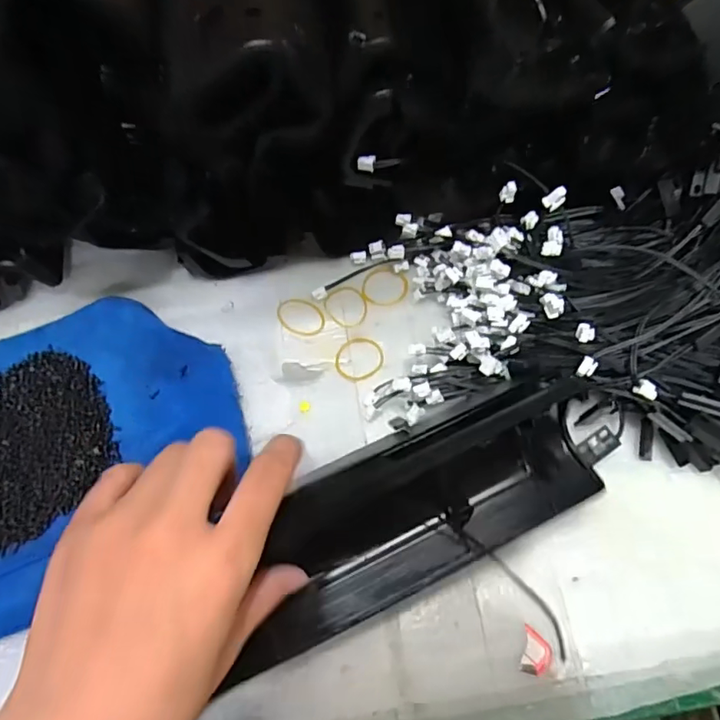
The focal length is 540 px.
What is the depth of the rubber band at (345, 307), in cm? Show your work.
Opposite edges: (323, 306), (367, 306)
True size ≈ 2.9 cm
Size in the image = 367 − 323 = 44 px
Depth = focal length × true size / size in the image = 540 × 2.9 / 44 = 35.6 cm
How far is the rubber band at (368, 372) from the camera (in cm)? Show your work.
Opposite edges: (334, 359), (384, 359)
True size ≈ 3.2 cm
Size in the image = 384 − 334 = 50 px
Depth = focal length × true size / size in the image = 540 × 3.2 / 50 = 34.6 cm
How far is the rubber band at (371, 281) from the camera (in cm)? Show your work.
Opposite edges: (360, 288), (409, 287)
True size ≈ 3.3 cm
Size in the image = √((409 − 360)² + (288 − 287)²) = 49 px
Depth = focal length × true size / size in the image = 540 × 3.3 / 49 = 36.4 cm
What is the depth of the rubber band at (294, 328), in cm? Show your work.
Opposite edges: (277, 317), (325, 318)
True size ≈ 3.2 cm
Size in the image = √((325 − 277)² + (318 − 317)²) = 48 px
Depth = focal length × true size / size in the image = 540 × 3.2 / 48 = 36.0 cm
